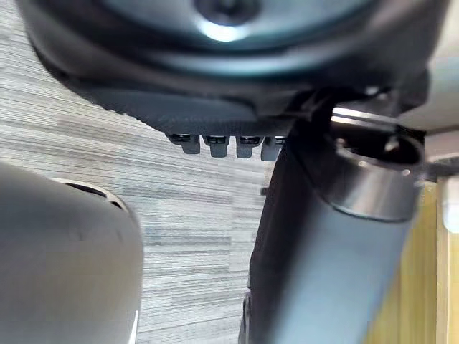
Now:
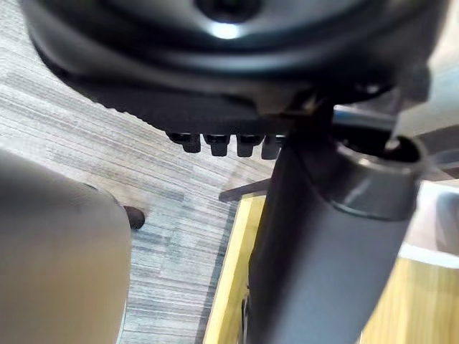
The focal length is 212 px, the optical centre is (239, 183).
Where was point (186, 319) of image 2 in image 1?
hidden
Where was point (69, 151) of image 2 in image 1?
[139, 188]
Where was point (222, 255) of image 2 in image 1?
hidden
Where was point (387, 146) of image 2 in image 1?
on the gripper
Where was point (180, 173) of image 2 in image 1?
[230, 182]
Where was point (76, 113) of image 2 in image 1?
[134, 151]
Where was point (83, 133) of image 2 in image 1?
[145, 168]
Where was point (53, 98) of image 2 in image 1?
[109, 142]
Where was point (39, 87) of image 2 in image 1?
[93, 133]
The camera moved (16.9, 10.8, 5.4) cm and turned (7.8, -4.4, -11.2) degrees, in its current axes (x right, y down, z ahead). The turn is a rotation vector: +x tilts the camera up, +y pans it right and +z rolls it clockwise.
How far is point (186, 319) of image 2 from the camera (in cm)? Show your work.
Same point in image 1: hidden, so can't triangulate
Estimated depth: about 53.4 cm
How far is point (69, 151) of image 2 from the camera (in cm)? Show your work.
Same point in image 1: (139, 188)
Lens distortion: small
Without the rotation = (139, 188) rotated by (-7.8, 4.4, 11.2) degrees = (156, 199)
Disparity in x = 156 - 69 = 87 px
Pixels from centre = 156 - 239 = -83 px
Depth = (focal length * move right - pixels from centre * move ahead) / disparity = (212 * 16.9 - (-83) * 5.4) / 87 = (3582.8 - (-448.2)) / 87 = 4031 / 87 = 46.3 cm
